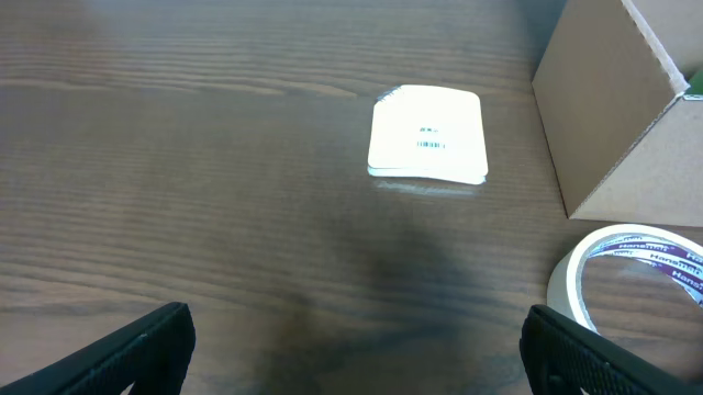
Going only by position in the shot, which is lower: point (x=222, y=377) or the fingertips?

Point (x=222, y=377).

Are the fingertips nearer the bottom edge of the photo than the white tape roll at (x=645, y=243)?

Yes.

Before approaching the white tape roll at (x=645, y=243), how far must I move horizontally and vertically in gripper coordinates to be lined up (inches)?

6.3 in right, 1.3 in down.

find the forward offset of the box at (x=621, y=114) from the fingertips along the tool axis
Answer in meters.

0.106 m.

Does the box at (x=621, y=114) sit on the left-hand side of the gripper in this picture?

No.

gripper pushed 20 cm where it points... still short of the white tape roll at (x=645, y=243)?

No.

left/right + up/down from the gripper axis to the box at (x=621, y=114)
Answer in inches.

5.3 in right, 1.3 in up.

